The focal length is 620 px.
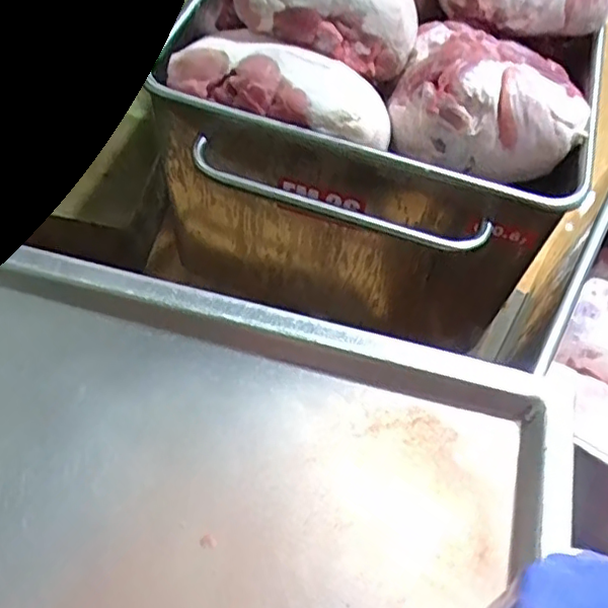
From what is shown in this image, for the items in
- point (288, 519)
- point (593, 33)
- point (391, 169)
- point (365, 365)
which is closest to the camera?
point (288, 519)

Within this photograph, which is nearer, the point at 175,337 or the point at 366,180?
the point at 175,337

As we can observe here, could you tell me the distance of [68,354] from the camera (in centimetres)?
56.8

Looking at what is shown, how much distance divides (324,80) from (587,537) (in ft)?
2.505

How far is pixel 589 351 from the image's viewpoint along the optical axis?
3.800ft

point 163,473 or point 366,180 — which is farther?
point 366,180

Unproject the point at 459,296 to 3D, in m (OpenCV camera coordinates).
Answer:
(0.284, -0.014, 1.130)

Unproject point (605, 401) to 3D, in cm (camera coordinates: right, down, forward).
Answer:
(52.1, 16.9, 107.1)

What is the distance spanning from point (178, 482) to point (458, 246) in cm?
51.1

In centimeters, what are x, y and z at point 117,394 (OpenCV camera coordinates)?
(-16.7, 8.1, 55.4)

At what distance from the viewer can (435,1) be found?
108.0 cm

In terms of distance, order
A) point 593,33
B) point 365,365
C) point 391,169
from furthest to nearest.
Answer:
point 593,33
point 391,169
point 365,365

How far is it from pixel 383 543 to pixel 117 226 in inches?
43.15

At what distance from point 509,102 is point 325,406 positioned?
1.745 ft

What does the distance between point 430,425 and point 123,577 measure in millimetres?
286

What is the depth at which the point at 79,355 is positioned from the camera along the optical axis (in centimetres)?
56.9

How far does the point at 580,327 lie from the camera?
1.160 meters

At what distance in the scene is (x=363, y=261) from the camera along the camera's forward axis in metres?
1.050

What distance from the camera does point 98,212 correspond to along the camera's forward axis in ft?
4.519

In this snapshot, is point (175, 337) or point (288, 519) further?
point (175, 337)

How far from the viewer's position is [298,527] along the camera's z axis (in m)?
0.509

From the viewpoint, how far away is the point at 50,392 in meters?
0.553

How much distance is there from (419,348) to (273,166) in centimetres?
48.0
